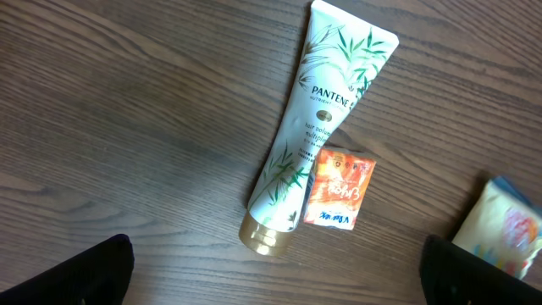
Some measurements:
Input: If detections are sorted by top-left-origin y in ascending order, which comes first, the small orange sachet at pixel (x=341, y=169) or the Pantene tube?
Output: the Pantene tube
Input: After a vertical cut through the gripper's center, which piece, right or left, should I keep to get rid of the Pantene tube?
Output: left
